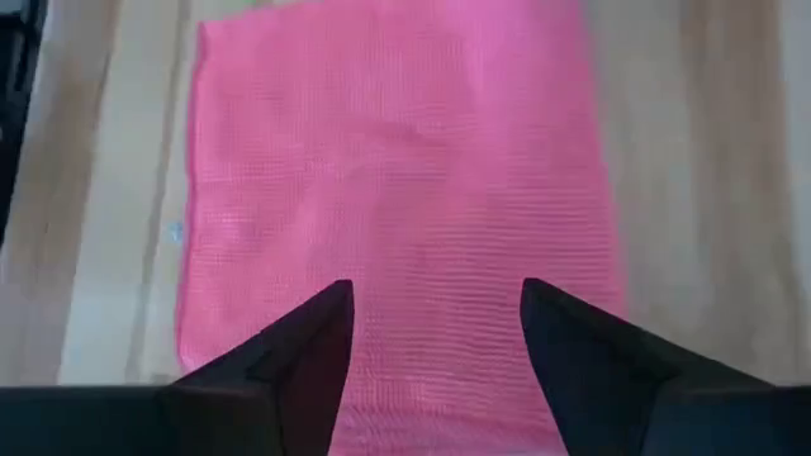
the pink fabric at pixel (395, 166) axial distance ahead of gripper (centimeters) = 5.6
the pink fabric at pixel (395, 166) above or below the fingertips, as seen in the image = above
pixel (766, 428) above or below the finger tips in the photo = below
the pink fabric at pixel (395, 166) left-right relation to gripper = left
